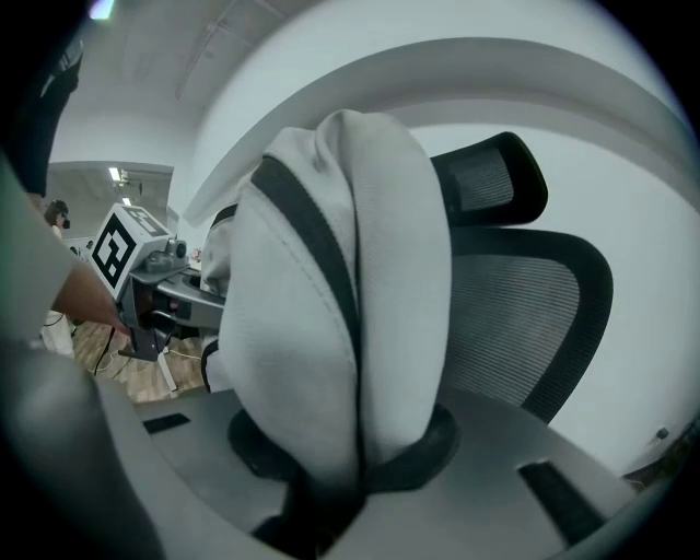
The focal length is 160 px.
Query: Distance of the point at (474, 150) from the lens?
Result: 20.3 cm
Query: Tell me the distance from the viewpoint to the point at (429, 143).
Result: 31.4 cm
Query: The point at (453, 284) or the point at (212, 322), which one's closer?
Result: The point at (212, 322)
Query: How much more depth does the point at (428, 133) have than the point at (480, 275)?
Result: 10.0 cm
